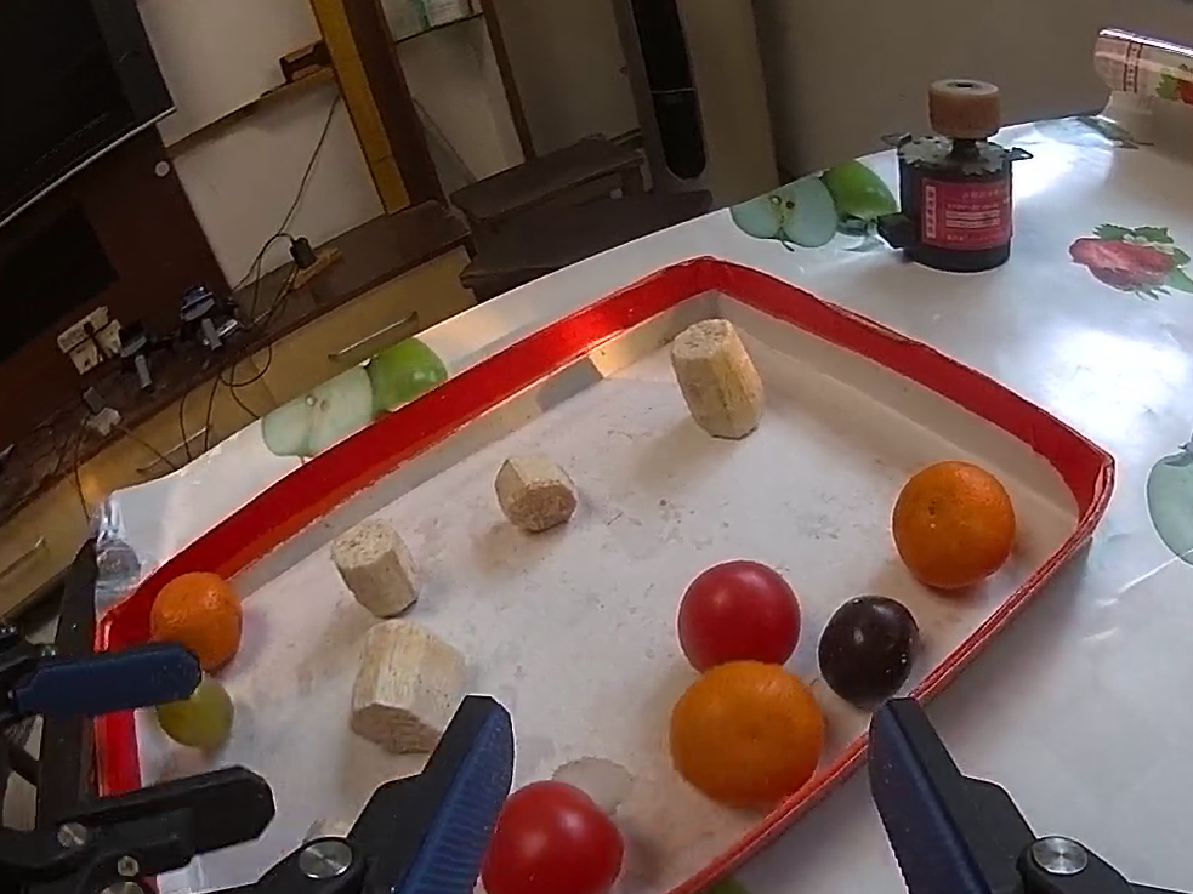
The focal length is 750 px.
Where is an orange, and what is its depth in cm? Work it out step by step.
Position in the image: (750, 732)
Edges: (670, 733), (824, 733)
Apparent size = 824 - 670 = 154 px
Actual size ~ 3.5 cm
Distance from the camera = focal length * actual size / apparent size = 750 * 3.5 / 154 = 17.0 cm
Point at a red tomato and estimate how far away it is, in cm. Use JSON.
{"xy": [555, 858], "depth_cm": 14.6}
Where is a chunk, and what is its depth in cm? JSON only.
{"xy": [407, 693], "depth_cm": 18.5}
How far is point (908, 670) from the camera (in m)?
0.179
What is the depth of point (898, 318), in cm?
31.7
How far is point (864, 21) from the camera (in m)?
1.509
